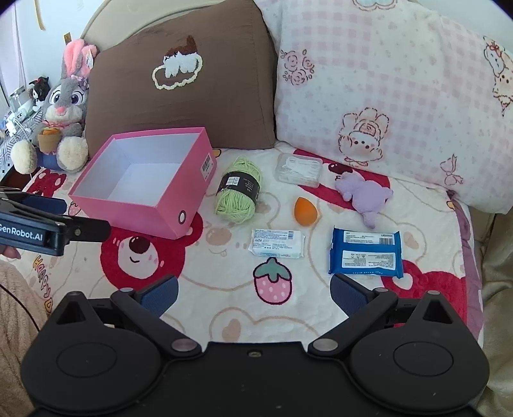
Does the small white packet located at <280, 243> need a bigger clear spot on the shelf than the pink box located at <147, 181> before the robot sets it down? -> no
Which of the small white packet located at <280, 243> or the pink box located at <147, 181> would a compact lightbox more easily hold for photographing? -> the small white packet
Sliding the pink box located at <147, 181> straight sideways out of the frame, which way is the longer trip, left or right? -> right
